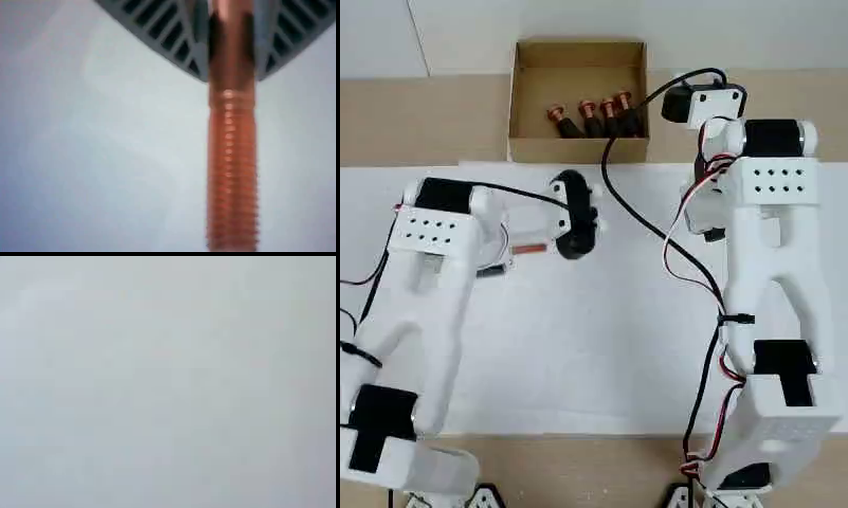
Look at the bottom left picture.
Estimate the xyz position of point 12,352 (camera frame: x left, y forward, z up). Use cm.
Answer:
(6.5, 23.6, 1.3)

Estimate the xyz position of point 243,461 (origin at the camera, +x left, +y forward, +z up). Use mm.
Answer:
(-33, 245, -35)

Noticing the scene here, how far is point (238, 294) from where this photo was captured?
21.9 cm

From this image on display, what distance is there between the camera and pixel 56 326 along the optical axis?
0.754 feet

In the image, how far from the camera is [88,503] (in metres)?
0.258

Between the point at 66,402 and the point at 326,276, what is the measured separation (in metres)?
0.122

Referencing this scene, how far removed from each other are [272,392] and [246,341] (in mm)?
25

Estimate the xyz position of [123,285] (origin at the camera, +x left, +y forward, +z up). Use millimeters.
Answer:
(18, 222, 39)

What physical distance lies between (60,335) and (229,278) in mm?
74

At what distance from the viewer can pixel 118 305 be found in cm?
22.5

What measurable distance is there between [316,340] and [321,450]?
0.164 feet

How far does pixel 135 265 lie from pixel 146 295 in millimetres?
13

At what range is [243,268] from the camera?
0.707 ft

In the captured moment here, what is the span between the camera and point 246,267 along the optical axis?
21.5 cm

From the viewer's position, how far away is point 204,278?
21.8 cm

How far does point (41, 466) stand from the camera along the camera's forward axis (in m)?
0.253

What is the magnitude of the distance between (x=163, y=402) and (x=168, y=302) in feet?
0.144

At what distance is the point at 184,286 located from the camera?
220 mm
